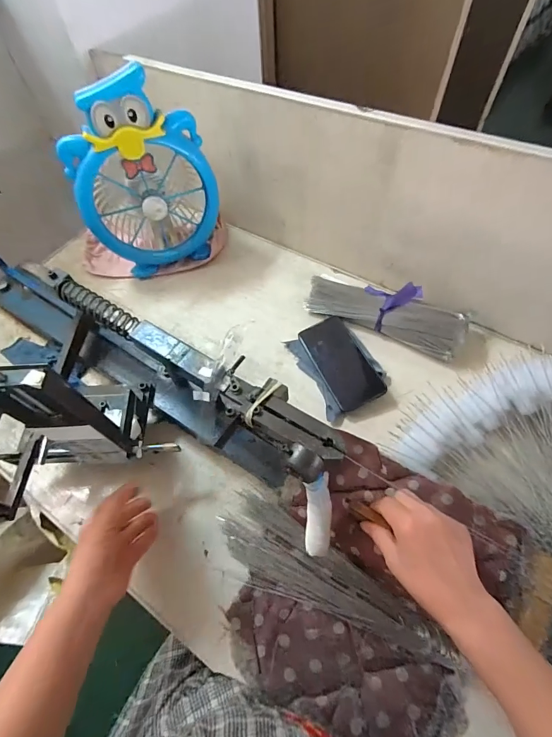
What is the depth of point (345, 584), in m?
0.415
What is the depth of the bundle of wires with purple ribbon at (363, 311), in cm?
59.4
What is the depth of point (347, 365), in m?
0.570
